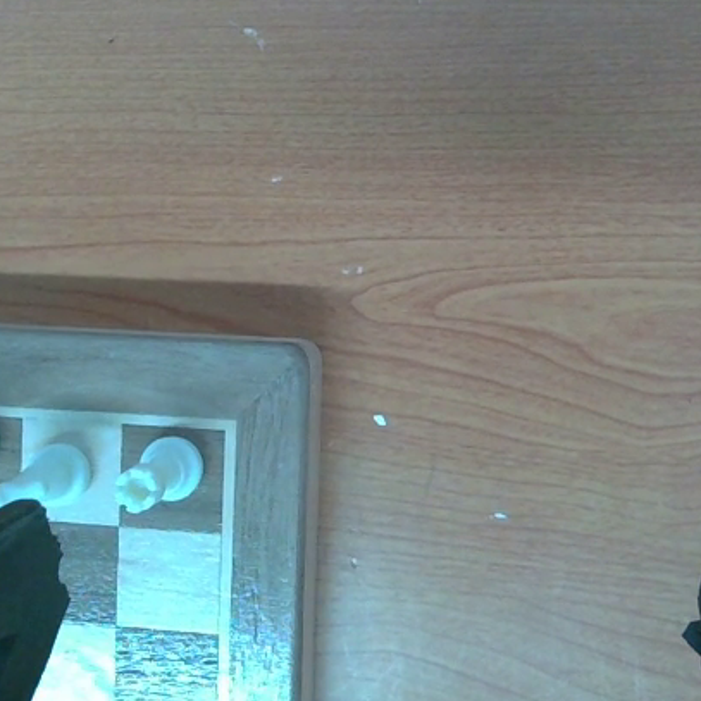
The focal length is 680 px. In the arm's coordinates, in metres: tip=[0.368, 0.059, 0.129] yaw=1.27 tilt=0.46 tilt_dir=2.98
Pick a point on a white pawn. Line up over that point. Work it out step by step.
White pawn: pixel (167, 471)
Where the gripper would land: (414, 422)
Gap right in the picture: about -0.065 m
Gap up in the picture: about -0.009 m
Picture right, in the arm's axes = (cos(yaw), sin(yaw)) = (cos(1.27), sin(1.27)) = (0.296, 0.955)
Picture up, in the arm's axes = (-sin(yaw), cos(yaw)) = (-0.955, 0.296)
Move = gap right * picture right + gap up * picture up = -0.065 * (0.296, 0.955) + (-0.009) * (-0.955, 0.296) = (-0.011, -0.065) m
New position = tip + move = (0.368, 0.059) + (-0.011, -0.065) = (0.357, -0.006) m
Length of the move = sqrt((-0.011)^2 + (-0.065)^2) = 0.066 m
Lined up before the move (within 0.02 m)? 0.066 >= 0.02, so no
